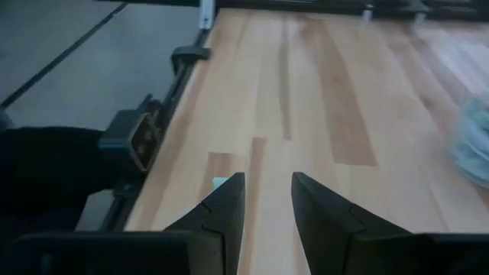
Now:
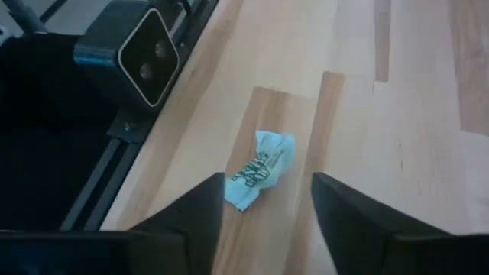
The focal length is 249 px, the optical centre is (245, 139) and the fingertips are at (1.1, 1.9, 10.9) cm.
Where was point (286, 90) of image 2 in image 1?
[229, 151]
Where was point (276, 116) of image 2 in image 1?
[225, 168]
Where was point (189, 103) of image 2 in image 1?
[167, 167]
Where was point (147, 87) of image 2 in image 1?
[142, 159]
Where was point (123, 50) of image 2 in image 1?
[132, 137]
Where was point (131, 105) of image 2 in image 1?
[129, 172]
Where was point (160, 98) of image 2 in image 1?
[148, 165]
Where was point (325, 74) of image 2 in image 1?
[253, 139]
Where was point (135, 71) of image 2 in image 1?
[136, 149]
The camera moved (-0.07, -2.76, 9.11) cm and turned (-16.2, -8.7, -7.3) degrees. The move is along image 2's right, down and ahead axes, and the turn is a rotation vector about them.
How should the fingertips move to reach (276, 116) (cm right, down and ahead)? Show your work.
Match in image 1: (225, 168)
Lens distortion: small
Without the rotation = (225, 168) rotated by (16.2, 8.7, 7.3) degrees = (264, 97)
Parallax in y = 97 − 116 = -19 px
Pixels from centre = 97 − 139 = -42 px
Depth = (focal length × move down − pixels from centre × move ahead) / parallax = (249 × (-2.76) − (-42) × 9.11) / (-19) = (-687.24 − (-382.62)) / (-19) = -304.62 / (-19) = 16.0 cm
Right of the camera = (x − centre x) × depth / focal length = (276 − 245) × 16.0 / 249 = 2.0 cm
Down from the camera = (y − centre y) × depth / focal length = (116 − 139) × 16.0 / 249 = -1.5 cm
From the fingertips = (right, down, depth) − fingertips = (2.0, -1.5, 16.0) − (1.1, 1.9, 10.9) = (0.9, -3.4, 5.1) cm
Would closing now pinch that exact spot? no
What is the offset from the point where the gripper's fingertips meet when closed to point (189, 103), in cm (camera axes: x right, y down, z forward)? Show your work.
Match in image 1: (167, 167)
Lens distortion: small
Without the rotation = (167, 167) rotated by (16.2, 8.7, 7.3) degrees = (208, 89)
Parallax in x = 208 − 189 = 19 px
Pixels from centre = 208 − 245 = -37 px
Depth = (focal length × move right − pixels from centre × move ahead) / parallax = (249 × (-0.07) − (-37) × 9.11) / 19 = (-17.43 − (-337.07)) / 19 = 319.64 / 19 = 16.8 cm
Right of the camera = (x − centre x) × depth / focal length = (189 − 245) × 16.8 / 249 = -3.8 cm
Down from the camera = (y − centre y) × depth / focal length = (103 − 139) × 16.8 / 249 = -2.4 cm
From the fingertips = (right, down, depth) − fingertips = (-3.8, -2.4, 16.8) − (1.1, 1.9, 10.9) = (-4.9, -4.3, 5.9) cm
Would closing now pinch that exact spot? no
